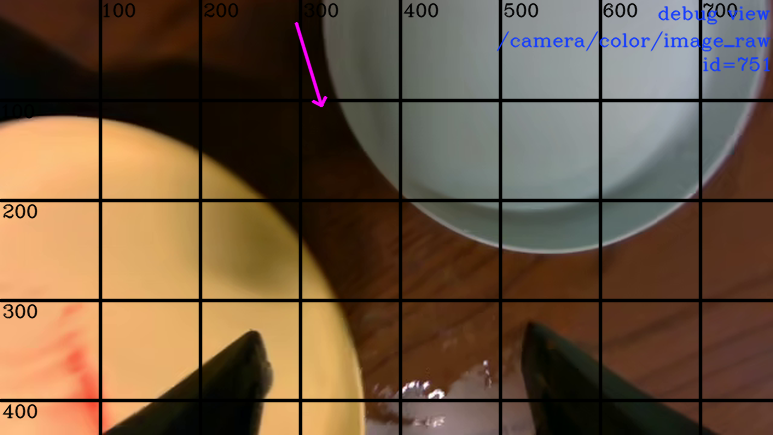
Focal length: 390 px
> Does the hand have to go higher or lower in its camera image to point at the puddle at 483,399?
down
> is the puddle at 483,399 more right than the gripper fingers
yes
